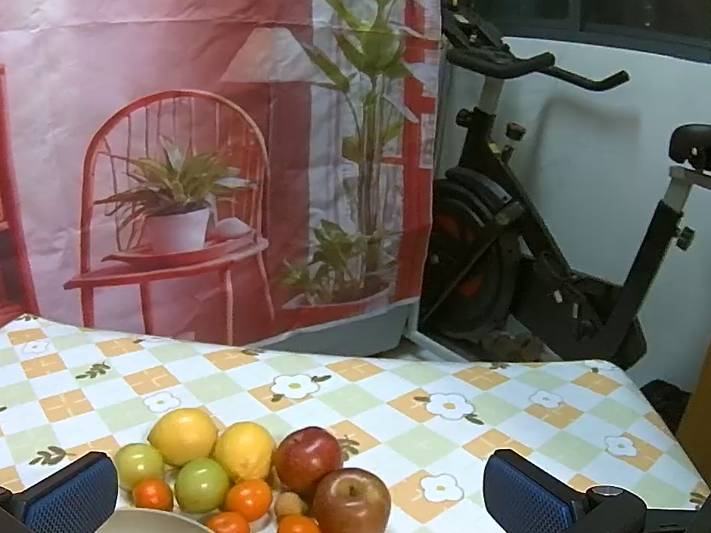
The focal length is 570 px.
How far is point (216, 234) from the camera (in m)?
1.183
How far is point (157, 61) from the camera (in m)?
0.964
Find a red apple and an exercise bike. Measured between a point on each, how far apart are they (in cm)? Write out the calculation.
Red apple: pixel (353, 502), depth ≈ 41.2 cm
Exercise bike: pixel (496, 263), depth ≈ 145.3 cm
Gap across the image ≈ 57.0 cm
Depth gap = 145.3 − 41.2 = 104.1 cm
Distance = √(gap across the image² + depth gap²) = √(57.0² + 104.1²) = 118.7 cm
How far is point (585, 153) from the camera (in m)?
1.408
